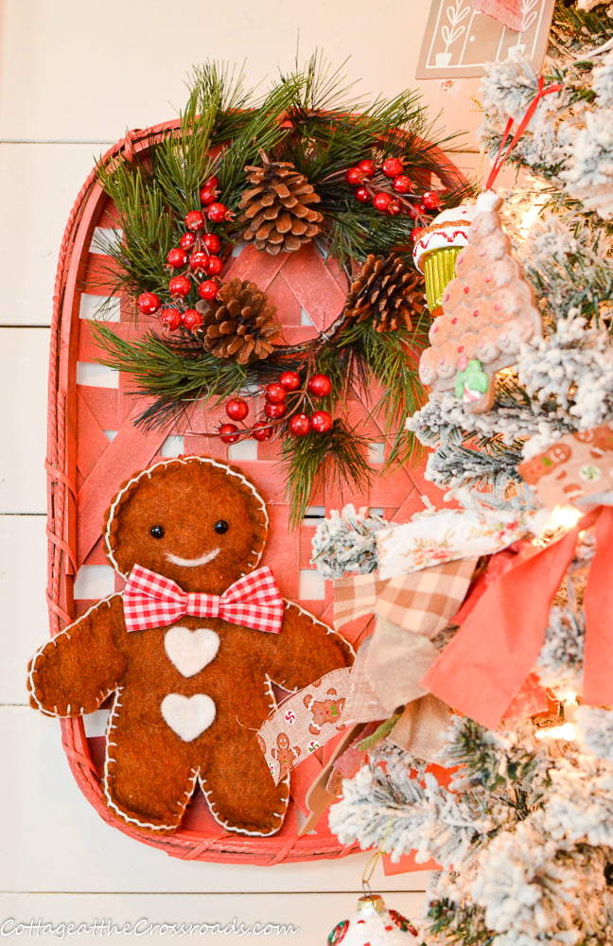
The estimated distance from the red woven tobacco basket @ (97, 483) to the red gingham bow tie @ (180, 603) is 12.0 cm.
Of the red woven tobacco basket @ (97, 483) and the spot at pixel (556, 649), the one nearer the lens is the spot at pixel (556, 649).
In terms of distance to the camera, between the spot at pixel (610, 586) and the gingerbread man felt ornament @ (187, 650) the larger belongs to the gingerbread man felt ornament @ (187, 650).
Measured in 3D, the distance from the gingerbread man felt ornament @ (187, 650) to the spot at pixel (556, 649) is 33.7 cm.
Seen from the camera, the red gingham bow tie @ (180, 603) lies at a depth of 85.9 cm.
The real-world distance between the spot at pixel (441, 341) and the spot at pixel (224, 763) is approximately 37.4 cm.
